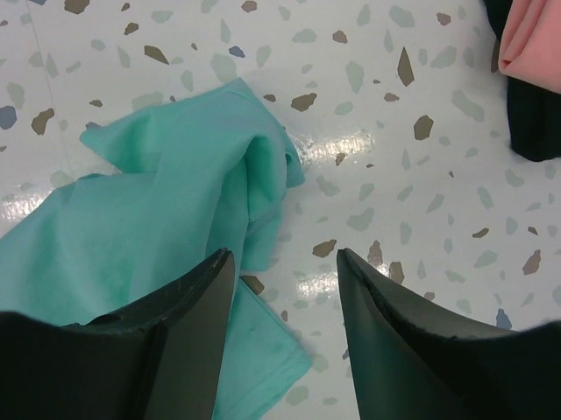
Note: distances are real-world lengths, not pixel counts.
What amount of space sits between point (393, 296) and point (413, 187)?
18.7 centimetres

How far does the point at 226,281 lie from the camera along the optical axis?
132 millimetres

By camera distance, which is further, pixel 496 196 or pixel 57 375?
pixel 496 196

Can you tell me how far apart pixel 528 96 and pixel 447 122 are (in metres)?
0.057

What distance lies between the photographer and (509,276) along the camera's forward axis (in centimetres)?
27.7

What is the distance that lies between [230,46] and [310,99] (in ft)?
0.216

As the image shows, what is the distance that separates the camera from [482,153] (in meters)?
0.263

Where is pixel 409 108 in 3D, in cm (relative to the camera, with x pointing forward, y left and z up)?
(25.3, -9.0, 7.9)

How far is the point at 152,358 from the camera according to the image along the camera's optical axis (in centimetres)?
6.2

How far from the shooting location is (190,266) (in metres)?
0.173

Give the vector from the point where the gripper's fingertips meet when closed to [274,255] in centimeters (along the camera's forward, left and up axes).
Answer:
(10.5, 0.8, -1.2)

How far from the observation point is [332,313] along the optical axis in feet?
0.868

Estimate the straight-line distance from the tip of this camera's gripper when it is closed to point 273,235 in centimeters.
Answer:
9.1

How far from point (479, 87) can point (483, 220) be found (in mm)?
102

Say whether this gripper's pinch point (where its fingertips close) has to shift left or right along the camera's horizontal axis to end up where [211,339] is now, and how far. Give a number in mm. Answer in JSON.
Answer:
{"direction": "left", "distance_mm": 22}

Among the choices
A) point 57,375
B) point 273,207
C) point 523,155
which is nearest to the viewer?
point 57,375

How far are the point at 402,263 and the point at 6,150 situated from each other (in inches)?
11.45

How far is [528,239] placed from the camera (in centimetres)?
27.6

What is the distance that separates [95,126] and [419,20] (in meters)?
0.240

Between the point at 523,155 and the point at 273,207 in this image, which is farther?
the point at 523,155

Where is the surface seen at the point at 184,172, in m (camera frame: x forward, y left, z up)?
(0.168, 0.050, 0.021)

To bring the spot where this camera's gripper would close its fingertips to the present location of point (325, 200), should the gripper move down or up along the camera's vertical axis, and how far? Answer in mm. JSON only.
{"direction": "up", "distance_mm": 29}

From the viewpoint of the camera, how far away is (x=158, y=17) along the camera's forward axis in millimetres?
228

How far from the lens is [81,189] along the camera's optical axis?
200 mm

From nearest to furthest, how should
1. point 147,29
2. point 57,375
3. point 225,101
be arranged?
point 57,375 → point 225,101 → point 147,29

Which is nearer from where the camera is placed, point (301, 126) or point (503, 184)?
point (301, 126)

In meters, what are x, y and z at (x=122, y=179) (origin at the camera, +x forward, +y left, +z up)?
(0.200, 0.096, 0.021)
